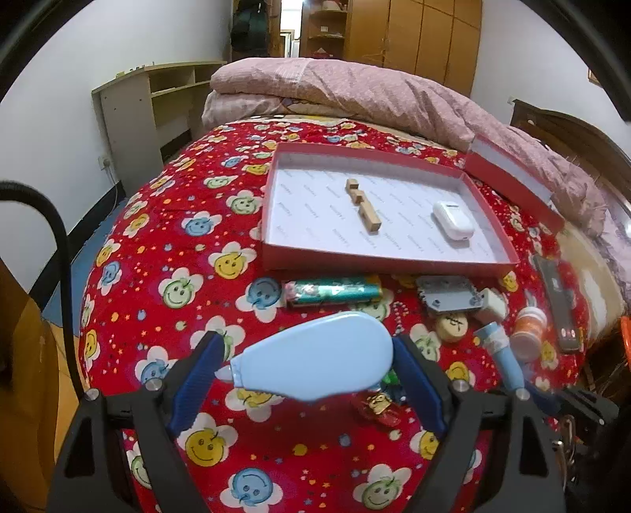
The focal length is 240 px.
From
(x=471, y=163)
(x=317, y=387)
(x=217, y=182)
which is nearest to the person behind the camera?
(x=317, y=387)

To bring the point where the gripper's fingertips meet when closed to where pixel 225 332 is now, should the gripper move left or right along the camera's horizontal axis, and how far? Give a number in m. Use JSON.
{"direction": "left", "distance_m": 0.059}

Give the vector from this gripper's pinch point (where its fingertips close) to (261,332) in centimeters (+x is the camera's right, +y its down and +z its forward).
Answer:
(-3.2, 1.1, 4.2)

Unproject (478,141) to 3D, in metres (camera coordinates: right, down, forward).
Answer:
(0.452, -0.336, 0.443)

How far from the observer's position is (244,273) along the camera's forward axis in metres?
0.199

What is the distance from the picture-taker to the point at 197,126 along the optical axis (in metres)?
1.718

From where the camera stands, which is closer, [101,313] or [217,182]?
[101,313]

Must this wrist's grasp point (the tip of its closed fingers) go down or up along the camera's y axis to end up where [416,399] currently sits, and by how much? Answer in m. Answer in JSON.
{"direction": "down", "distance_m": 0.017}

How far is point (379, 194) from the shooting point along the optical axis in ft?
0.897

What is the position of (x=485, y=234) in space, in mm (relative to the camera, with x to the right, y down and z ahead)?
(240, -47, 255)

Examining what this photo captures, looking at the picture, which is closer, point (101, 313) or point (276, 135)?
point (101, 313)

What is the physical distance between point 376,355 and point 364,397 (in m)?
0.057

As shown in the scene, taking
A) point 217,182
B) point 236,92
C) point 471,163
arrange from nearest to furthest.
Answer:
point 217,182 → point 471,163 → point 236,92

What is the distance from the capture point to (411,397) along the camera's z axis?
8.4 cm

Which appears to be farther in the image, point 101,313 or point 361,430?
point 101,313

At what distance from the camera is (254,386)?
0.314ft

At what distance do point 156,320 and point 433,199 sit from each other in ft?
1.123

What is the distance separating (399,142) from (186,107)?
189.6cm

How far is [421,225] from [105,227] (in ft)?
4.811

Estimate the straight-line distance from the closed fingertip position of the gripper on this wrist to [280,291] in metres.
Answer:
0.067

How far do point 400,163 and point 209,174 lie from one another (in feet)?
0.843

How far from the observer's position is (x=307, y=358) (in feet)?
0.333

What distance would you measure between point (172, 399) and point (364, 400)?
11.7cm

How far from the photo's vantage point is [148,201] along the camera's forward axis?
0.255m

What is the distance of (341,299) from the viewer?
18.4cm

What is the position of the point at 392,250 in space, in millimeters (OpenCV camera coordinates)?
(85, -18, 224)

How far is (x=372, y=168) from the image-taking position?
0.296 metres
